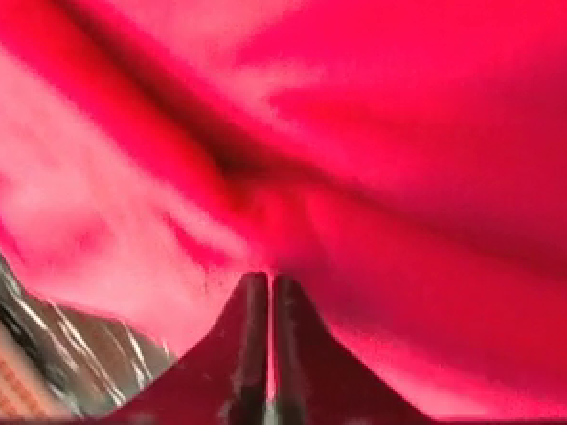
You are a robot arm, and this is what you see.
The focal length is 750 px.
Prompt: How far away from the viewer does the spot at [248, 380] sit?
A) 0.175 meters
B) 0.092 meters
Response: B

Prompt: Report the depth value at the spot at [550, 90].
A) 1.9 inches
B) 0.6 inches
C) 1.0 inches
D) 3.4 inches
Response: D

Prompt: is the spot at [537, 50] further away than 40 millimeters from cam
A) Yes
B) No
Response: A

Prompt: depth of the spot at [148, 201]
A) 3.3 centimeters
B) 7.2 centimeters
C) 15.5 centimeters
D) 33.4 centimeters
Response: C

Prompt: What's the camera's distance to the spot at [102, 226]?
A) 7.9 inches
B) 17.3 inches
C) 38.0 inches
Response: A

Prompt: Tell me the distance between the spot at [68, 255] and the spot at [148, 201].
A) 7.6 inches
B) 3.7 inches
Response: B

